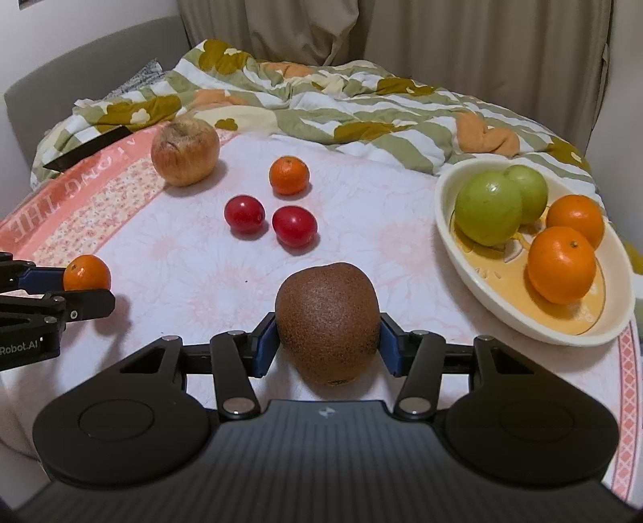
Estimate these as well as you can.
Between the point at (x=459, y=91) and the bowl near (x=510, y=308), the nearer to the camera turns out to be the bowl near (x=510, y=308).
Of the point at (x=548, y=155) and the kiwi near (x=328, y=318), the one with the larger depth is the point at (x=548, y=155).
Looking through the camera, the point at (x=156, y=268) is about 21 cm away.
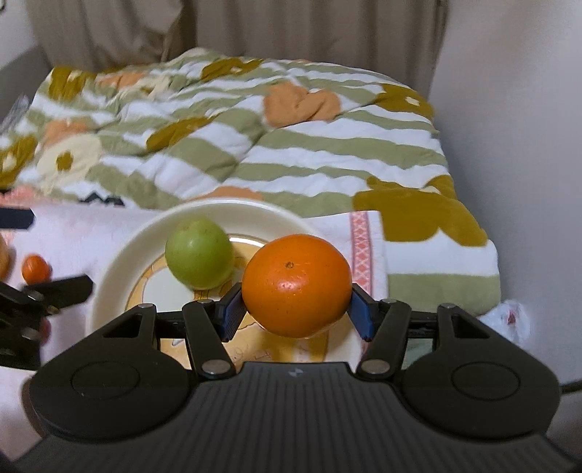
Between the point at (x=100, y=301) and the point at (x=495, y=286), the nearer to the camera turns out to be the point at (x=100, y=301).
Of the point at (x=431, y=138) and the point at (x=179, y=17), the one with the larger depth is the point at (x=179, y=17).
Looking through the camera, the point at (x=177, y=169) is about 51 cm away.
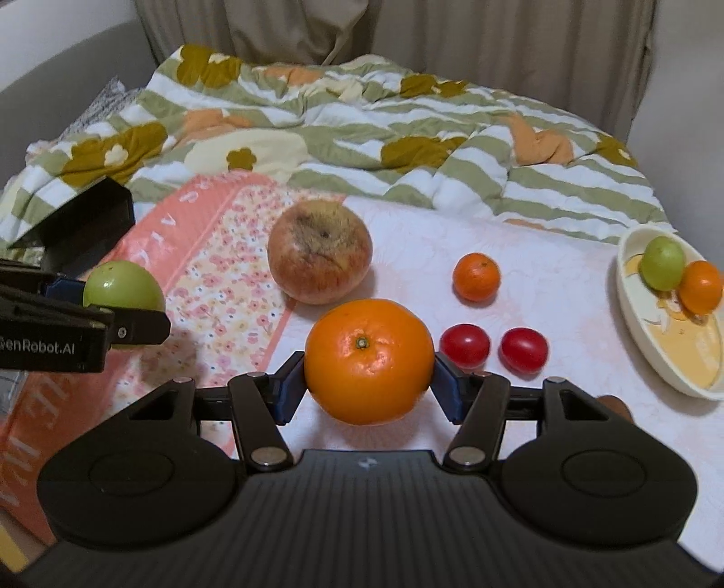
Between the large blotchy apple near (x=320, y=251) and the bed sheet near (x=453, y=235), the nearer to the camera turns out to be the large blotchy apple.
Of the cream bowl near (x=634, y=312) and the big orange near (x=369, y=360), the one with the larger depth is the cream bowl.
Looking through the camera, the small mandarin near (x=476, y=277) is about 23 cm away.
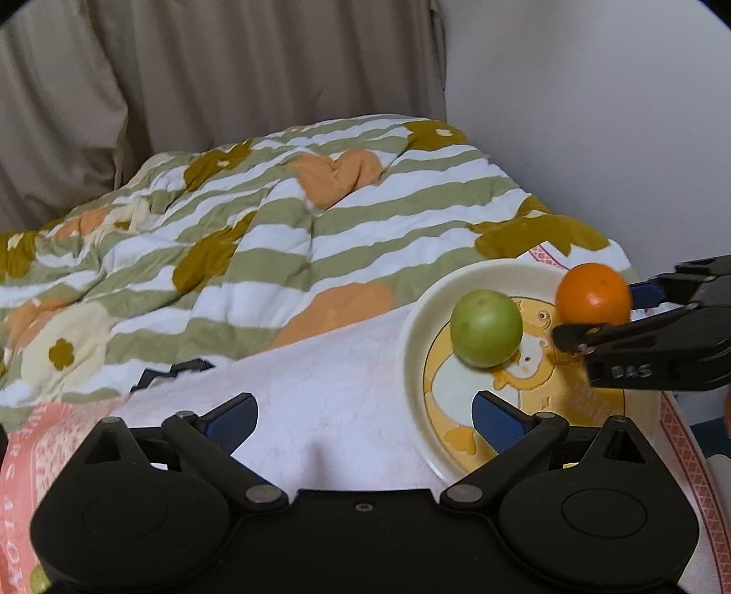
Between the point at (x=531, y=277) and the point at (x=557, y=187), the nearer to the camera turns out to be the point at (x=531, y=277).
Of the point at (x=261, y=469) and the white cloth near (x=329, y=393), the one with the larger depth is the white cloth near (x=329, y=393).
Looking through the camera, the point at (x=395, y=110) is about 119 cm away.
